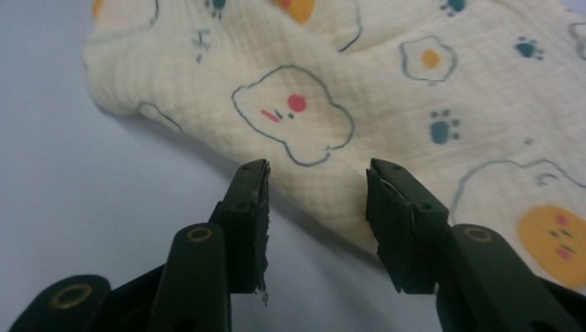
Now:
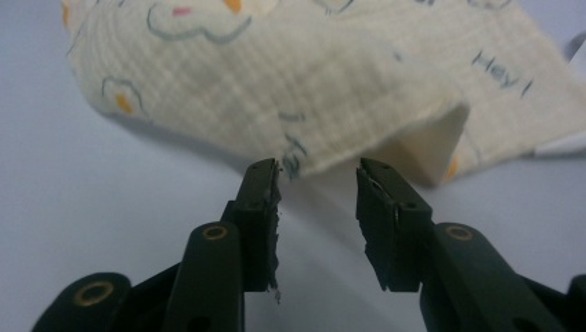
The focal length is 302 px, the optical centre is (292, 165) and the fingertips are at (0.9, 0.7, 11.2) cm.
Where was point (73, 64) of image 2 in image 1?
[91, 60]
